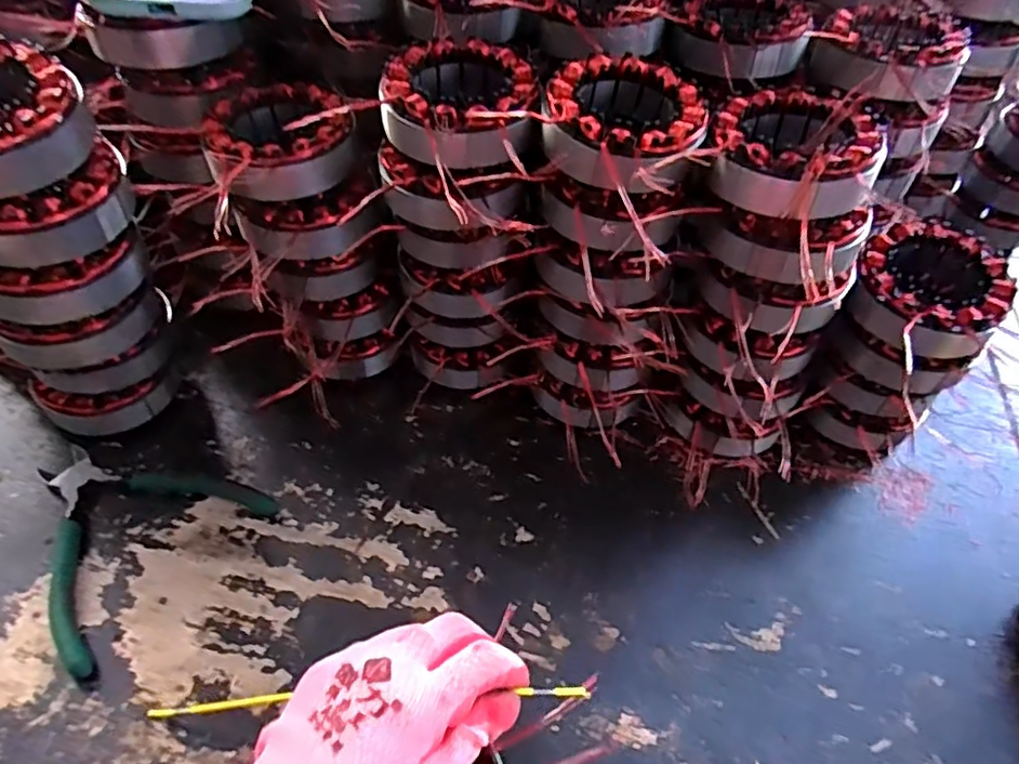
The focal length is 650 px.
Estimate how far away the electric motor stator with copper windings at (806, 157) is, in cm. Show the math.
Endpoints: (712, 145), (887, 145)
Actual size ≈ 9.3 cm
Size in pixels = 887 − 712 = 175 px
Depth = focal length × actual size / size in pixels = 650 × 9.3 / 175 = 34.5 cm
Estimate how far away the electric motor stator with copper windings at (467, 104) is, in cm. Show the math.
Endpoints: (377, 92), (539, 92)
Actual size ≈ 8.9 cm
Size in pixels = 539 − 377 = 162 px
Depth = focal length × actual size / size in pixels = 650 × 8.9 / 162 = 35.7 cm
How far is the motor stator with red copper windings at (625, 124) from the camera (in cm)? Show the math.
Endpoints: (542, 124), (708, 124)
Actual size ≈ 9.0 cm
Size in pixels = 708 − 542 = 166 px
Depth = focal length × actual size / size in pixels = 650 × 9.0 / 166 = 35.2 cm
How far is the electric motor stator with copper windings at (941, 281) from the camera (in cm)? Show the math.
Endpoints: (861, 253), (1003, 321)
Actual size ≈ 9.4 cm
Size in pixels = √((1003 − 861)² + (321 − 253)²) = 157 px
Depth = focal length × actual size / size in pixels = 650 × 9.4 / 157 = 38.9 cm
